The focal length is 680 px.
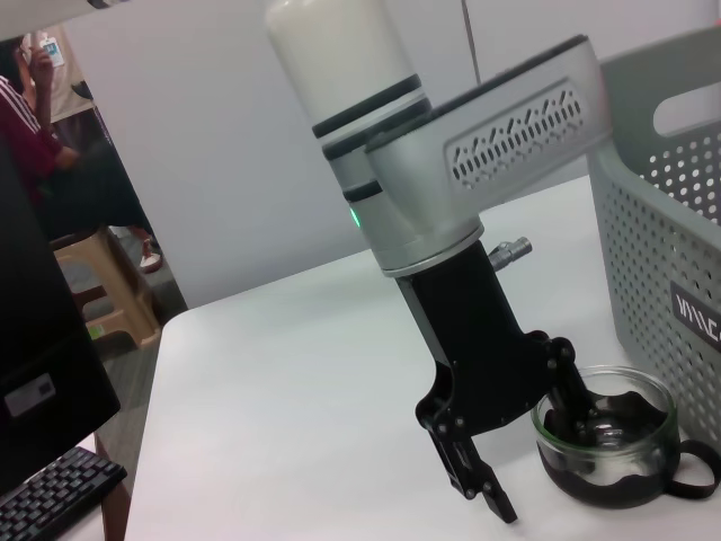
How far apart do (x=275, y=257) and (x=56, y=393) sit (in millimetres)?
279

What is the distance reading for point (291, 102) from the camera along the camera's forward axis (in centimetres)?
71.1

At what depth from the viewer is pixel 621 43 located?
0.72m

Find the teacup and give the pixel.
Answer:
[614,445]

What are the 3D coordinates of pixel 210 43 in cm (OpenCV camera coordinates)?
(-15.4, -22.7, 67.4)

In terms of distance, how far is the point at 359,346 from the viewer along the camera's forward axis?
0.59 metres

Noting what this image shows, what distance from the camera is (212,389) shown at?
0.59 metres

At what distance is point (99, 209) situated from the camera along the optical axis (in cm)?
223.1

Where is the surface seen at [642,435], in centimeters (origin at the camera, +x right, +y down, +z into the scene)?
(15.7, 9.2, 39.3)

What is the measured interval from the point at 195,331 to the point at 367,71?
467mm

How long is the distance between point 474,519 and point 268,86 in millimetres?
481

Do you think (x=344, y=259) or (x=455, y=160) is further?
(x=344, y=259)

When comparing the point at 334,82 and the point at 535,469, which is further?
the point at 535,469

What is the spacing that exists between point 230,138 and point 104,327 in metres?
1.71

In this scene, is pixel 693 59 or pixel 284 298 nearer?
pixel 693 59

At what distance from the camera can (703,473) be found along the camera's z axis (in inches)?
14.59

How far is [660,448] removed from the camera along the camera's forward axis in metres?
0.35

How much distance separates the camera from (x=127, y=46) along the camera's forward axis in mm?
667
